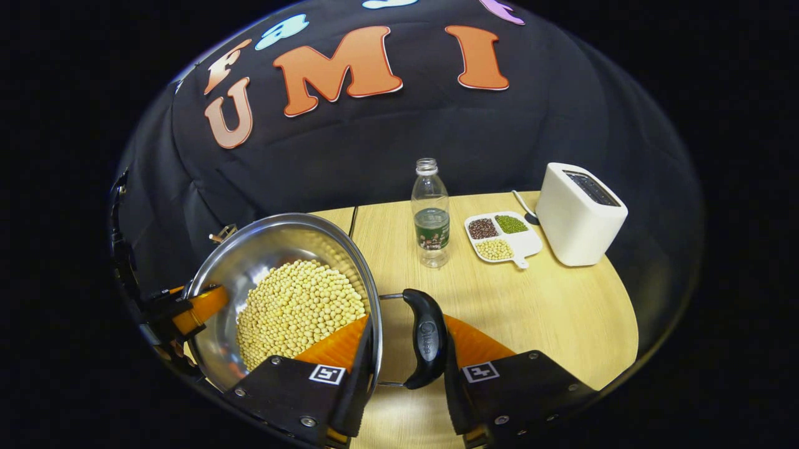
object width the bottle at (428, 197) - 5.5 centimeters.
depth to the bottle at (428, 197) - 28.4 centimeters.
